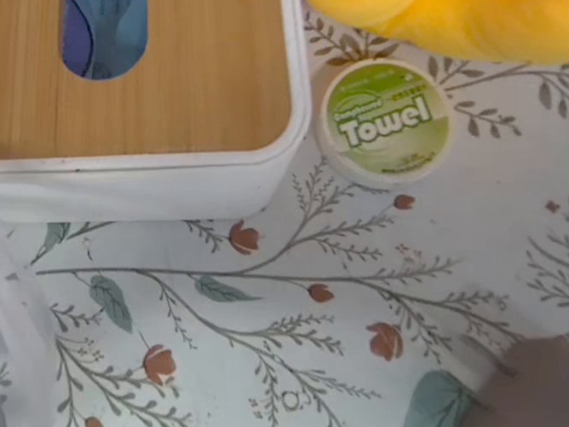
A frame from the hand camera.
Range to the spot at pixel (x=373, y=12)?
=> 0.203 m
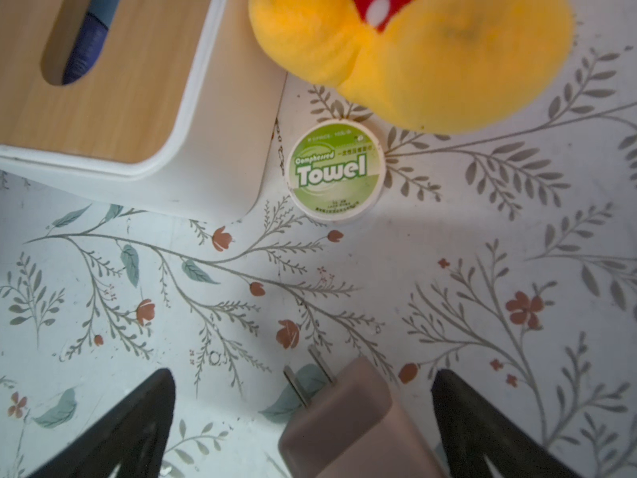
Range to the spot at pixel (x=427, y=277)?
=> 0.118 m
